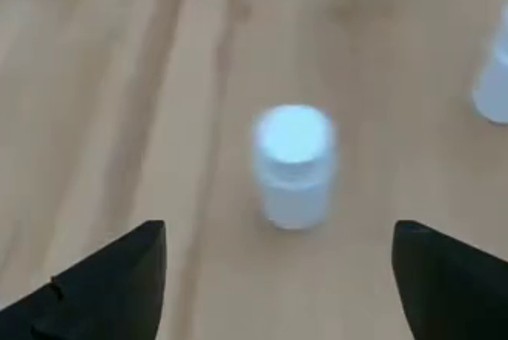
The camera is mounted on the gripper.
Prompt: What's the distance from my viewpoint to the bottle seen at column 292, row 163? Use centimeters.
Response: 23.7 cm

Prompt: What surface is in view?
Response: It is a light brown surface with a wood-like grain.

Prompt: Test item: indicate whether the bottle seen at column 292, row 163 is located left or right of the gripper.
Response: right

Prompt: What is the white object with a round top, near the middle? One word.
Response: Bottle

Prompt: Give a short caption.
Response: Gripper above a small white bottle

